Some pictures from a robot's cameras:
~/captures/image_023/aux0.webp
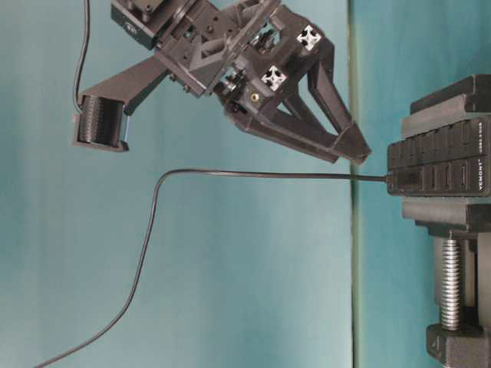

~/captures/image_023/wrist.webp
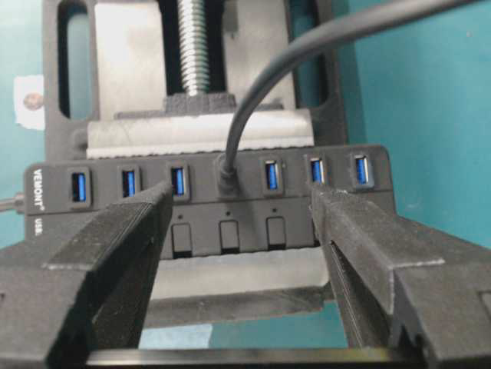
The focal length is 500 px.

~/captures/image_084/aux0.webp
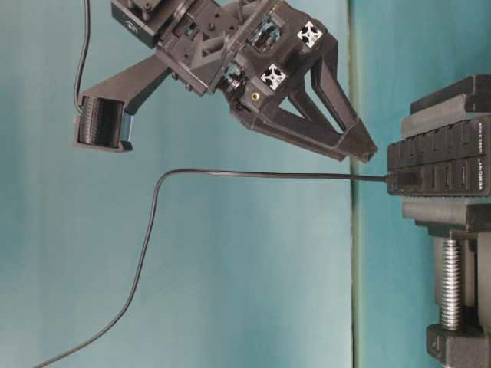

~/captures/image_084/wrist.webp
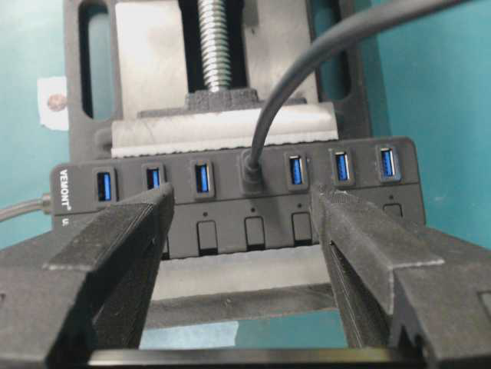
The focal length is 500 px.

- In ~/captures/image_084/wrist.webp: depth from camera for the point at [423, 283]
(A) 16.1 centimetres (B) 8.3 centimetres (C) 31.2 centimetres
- B
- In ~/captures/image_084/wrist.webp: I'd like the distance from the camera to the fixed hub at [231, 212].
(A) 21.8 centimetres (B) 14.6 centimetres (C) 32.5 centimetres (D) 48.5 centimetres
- A
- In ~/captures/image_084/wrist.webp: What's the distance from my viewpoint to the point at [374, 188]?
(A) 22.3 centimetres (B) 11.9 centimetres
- A
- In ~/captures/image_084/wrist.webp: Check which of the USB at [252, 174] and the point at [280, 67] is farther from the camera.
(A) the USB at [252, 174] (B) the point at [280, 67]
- B
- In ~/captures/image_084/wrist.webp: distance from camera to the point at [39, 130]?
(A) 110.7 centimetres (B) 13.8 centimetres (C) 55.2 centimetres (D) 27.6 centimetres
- D
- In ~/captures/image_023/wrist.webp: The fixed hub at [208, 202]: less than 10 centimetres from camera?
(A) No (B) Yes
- A
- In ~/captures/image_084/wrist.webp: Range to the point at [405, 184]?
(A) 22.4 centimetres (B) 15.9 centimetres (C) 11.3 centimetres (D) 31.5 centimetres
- A
